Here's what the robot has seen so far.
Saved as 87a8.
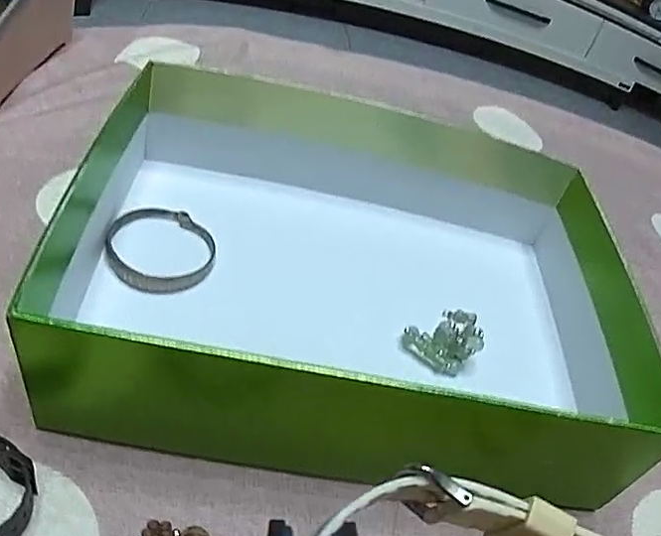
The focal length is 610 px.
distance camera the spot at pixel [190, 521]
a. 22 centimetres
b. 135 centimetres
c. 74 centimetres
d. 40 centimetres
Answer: a
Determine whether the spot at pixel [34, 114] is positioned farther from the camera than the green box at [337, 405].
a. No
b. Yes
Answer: b
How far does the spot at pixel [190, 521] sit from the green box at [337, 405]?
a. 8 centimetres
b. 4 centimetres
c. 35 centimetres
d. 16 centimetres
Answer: a
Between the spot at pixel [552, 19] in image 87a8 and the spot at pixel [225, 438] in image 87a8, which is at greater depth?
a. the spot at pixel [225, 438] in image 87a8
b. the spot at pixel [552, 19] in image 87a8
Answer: b
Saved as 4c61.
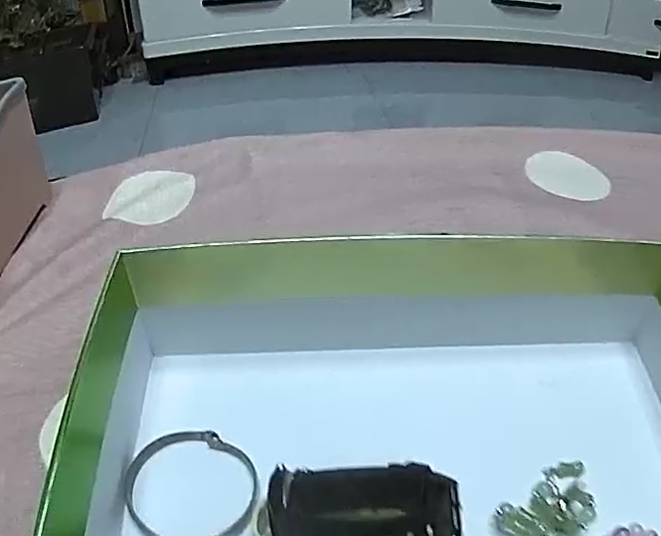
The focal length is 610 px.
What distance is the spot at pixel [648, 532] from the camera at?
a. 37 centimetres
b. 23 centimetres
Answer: b
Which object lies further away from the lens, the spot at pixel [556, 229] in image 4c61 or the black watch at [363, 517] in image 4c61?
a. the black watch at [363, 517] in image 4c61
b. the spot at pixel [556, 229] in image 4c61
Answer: b
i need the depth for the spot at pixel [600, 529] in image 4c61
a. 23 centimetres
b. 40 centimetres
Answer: a
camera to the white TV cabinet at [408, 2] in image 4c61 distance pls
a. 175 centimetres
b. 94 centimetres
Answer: a
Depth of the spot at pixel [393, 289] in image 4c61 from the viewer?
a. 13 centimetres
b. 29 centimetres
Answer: b
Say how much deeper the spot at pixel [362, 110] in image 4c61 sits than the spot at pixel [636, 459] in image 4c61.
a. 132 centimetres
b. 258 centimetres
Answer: a
